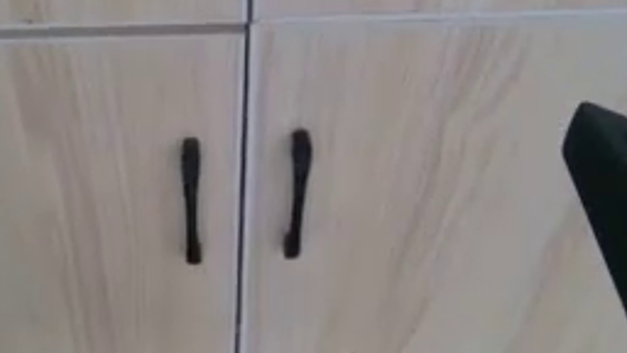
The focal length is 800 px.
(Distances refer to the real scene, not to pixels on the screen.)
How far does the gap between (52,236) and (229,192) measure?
13.0cm

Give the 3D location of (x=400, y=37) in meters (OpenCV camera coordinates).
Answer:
(0.044, -0.073, 0.431)

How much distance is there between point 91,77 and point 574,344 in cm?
57.1

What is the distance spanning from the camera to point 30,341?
2.183 ft

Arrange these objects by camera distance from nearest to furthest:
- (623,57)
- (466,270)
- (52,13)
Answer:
(52,13)
(623,57)
(466,270)

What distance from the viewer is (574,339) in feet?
2.619

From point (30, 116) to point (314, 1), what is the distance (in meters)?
0.172

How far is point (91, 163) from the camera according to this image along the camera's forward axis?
1.569ft

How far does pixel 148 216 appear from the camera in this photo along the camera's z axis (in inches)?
20.96

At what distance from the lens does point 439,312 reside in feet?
2.321

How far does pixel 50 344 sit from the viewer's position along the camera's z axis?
26.51 inches

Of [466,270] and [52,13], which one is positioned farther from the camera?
[466,270]

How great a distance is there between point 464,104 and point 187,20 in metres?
0.178

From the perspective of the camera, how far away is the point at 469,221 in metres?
0.594

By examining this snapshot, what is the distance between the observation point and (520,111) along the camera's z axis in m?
0.501

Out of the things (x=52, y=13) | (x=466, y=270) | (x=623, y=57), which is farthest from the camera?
(x=466, y=270)

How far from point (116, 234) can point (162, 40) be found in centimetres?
18.7

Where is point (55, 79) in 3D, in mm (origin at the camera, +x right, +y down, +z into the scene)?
(-140, -52, 416)

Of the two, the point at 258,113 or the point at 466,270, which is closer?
the point at 258,113

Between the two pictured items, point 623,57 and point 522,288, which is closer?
point 623,57

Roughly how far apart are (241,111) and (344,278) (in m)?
0.220

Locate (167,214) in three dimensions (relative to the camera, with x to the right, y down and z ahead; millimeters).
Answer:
(-100, 26, 533)

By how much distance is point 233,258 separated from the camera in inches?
23.24
